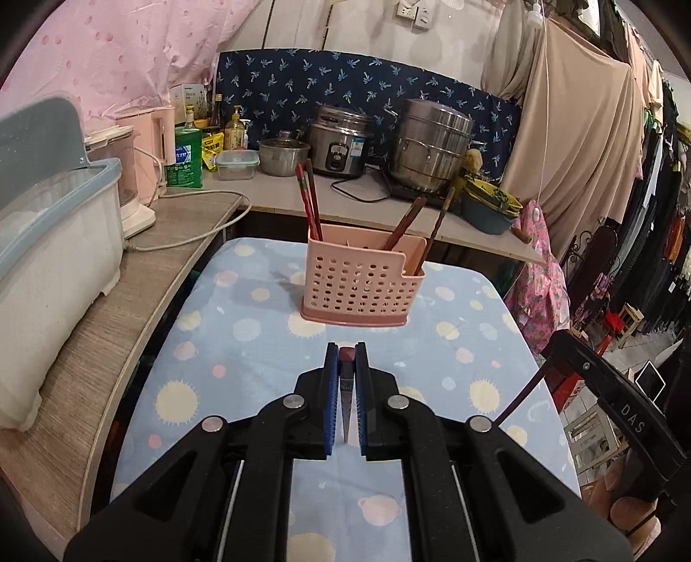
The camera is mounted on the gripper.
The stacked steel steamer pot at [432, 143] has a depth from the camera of 76.0 centimetres.
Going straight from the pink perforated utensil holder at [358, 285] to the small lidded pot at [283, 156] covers 64.1 centimetres.
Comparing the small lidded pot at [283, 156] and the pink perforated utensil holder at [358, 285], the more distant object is the small lidded pot.
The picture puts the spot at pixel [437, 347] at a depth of 42.9 centimetres.
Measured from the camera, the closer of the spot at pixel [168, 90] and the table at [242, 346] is the table at [242, 346].
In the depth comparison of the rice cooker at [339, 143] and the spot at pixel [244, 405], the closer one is the spot at pixel [244, 405].
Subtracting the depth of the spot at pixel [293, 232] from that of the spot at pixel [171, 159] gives -24.4 centimetres.
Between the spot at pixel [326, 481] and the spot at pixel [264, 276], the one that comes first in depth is the spot at pixel [326, 481].
